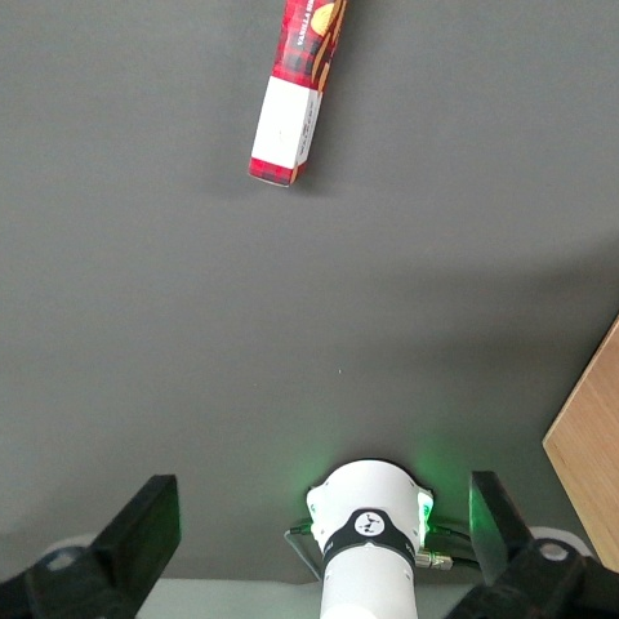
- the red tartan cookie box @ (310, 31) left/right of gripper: left
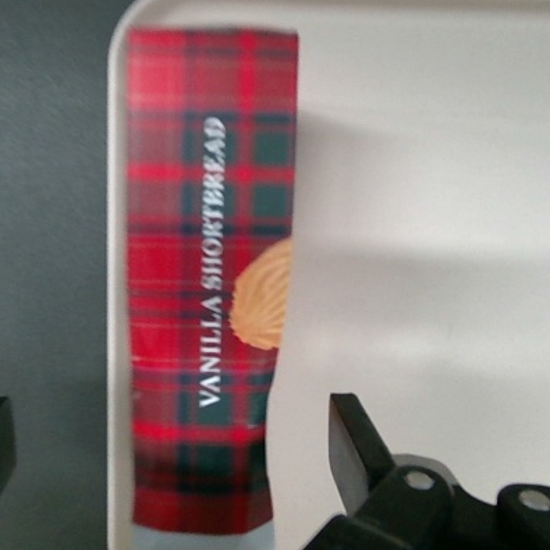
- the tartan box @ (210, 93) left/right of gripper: right
